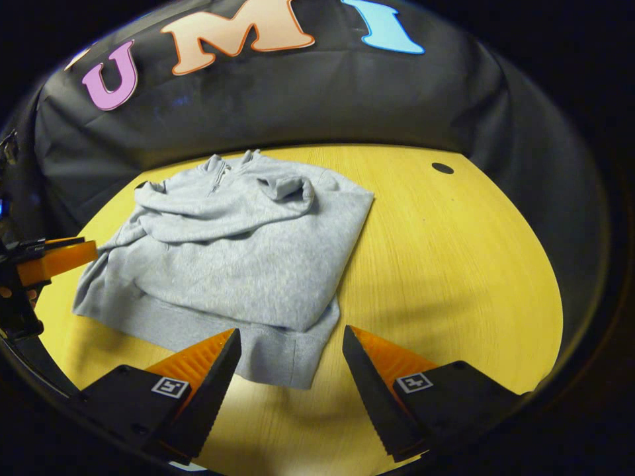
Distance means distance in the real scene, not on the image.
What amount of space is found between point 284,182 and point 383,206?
15.8cm

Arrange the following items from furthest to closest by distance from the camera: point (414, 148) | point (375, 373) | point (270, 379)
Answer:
point (414, 148), point (270, 379), point (375, 373)

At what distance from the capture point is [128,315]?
167 millimetres

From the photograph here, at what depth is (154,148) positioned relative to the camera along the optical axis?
477mm

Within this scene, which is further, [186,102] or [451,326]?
[186,102]

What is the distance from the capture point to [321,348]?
158 mm

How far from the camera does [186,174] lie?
40.9 cm

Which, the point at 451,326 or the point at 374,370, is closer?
the point at 374,370

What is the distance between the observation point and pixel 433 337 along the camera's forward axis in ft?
0.528

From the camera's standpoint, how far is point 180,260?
9.12 inches

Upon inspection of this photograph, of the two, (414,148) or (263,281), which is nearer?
(263,281)

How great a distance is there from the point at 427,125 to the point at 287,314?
0.610 m

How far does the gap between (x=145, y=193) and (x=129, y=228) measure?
0.320 feet

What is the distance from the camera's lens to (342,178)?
1.172 ft

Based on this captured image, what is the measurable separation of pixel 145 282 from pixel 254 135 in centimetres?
48.8

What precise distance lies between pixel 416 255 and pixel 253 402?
24.4 centimetres

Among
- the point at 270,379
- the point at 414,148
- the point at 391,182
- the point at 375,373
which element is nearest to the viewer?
the point at 375,373

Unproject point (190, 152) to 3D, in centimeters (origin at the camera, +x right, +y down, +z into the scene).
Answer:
(-37.7, -30.6, 51.6)

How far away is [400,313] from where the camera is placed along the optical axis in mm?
184

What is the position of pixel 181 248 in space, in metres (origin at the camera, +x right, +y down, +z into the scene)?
(-0.184, 0.015, 0.246)

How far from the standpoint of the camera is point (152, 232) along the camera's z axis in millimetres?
263

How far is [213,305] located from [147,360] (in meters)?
0.120

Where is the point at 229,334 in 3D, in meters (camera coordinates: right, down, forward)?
(-0.060, 0.077, 0.126)
